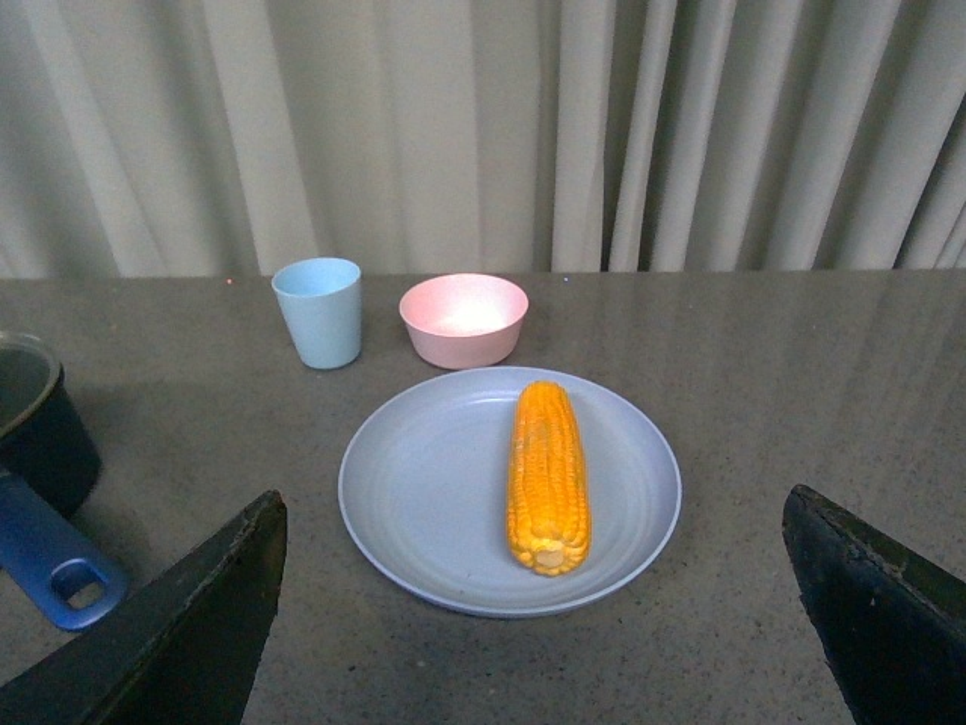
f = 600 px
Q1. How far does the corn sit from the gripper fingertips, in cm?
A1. About 25.1 centimetres.

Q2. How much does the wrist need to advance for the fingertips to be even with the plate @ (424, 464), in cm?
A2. About 26.5 centimetres.

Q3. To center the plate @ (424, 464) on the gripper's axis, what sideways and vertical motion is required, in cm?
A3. 5.1 centimetres to the left, 20.6 centimetres down.

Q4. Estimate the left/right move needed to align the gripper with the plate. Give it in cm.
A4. 5.1 centimetres to the left.

